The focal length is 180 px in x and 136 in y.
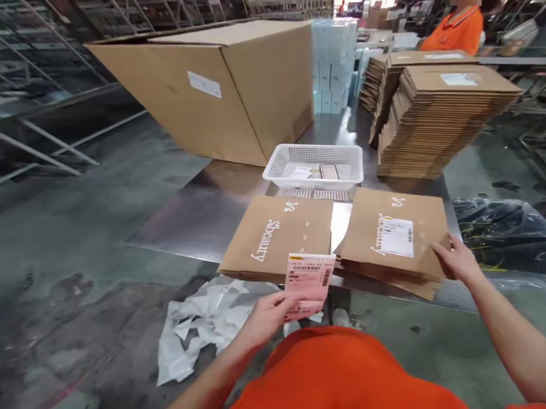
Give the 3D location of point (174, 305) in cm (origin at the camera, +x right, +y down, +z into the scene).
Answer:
(-62.1, 87.8, 134.4)

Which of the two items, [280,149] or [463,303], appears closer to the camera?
[463,303]

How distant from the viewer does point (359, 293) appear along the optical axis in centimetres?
106.7

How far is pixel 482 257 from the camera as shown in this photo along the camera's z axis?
733 millimetres

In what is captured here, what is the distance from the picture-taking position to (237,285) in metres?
1.242

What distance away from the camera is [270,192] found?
33.63 inches

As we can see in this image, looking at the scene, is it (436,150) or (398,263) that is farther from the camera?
(436,150)

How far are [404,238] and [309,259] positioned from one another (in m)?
0.295

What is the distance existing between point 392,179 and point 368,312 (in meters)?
1.089

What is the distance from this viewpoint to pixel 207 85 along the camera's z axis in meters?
0.623

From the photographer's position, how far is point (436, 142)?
0.524m

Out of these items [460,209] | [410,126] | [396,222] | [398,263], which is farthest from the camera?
[460,209]

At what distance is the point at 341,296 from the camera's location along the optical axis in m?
1.079

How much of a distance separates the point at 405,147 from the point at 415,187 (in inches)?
10.00

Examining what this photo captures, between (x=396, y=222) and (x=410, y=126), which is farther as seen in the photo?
(x=410, y=126)

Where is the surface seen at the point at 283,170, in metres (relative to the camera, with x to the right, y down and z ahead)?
(0.055, -0.222, 0.914)

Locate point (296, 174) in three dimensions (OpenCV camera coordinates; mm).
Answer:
(117, -195, 894)

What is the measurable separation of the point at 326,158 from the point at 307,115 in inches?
18.87

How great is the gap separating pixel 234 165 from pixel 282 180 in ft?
1.185

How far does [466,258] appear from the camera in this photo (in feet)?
0.988

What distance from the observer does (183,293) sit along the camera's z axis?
138.2cm

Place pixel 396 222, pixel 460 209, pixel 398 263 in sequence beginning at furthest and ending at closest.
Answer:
1. pixel 460 209
2. pixel 396 222
3. pixel 398 263

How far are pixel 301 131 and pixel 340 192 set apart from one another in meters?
0.649
